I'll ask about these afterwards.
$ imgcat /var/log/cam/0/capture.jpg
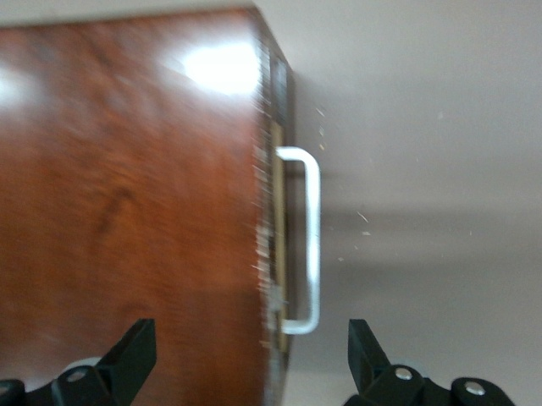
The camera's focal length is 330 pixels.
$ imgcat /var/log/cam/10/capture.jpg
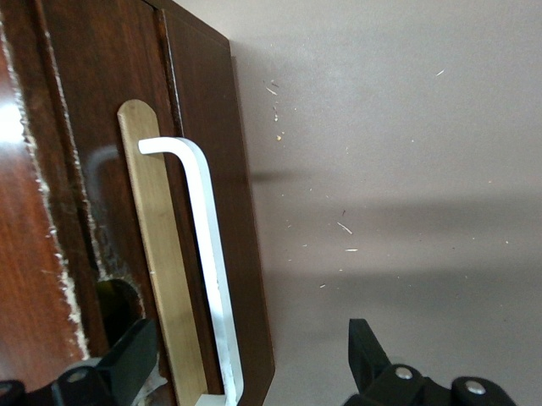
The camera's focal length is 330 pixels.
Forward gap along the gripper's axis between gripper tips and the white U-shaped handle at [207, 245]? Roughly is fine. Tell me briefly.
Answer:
Roughly 0.01 m.
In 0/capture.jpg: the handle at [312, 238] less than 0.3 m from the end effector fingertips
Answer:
Yes.
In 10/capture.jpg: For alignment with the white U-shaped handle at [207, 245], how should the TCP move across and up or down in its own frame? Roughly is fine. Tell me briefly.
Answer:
0.02 m left and 0.04 m up, then it's aligned.
